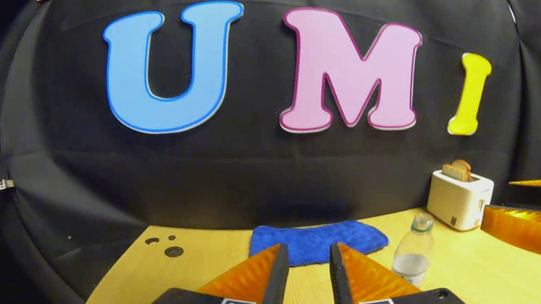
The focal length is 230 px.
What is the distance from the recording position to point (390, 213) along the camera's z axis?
60.2 centimetres

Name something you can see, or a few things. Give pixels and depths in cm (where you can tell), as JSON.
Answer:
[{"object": "blue cloth", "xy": [315, 241], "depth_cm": 51.2}, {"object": "white toaster", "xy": [459, 199], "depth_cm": 42.0}, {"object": "bottle", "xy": [413, 255], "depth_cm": 21.4}, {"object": "wooden table", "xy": [485, 279]}]

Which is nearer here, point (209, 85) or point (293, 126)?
point (209, 85)

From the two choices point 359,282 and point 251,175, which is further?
point 251,175

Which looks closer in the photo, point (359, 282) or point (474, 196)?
point (359, 282)

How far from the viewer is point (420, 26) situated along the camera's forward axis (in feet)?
1.250

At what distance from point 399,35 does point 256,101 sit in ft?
1.239

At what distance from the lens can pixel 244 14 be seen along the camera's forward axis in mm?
366

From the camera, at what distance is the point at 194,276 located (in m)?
0.396

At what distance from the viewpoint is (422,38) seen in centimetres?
38.9

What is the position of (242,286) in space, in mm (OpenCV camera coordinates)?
(-16, 74, 90)

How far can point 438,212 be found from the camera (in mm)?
514

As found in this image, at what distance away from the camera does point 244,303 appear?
0.229 feet

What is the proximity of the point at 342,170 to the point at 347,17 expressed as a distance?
40.2 cm

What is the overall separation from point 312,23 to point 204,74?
244 millimetres

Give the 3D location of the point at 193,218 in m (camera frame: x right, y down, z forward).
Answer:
(-0.212, 0.204, 0.556)

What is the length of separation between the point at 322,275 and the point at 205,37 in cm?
59.4

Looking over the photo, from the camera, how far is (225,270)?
0.427 metres
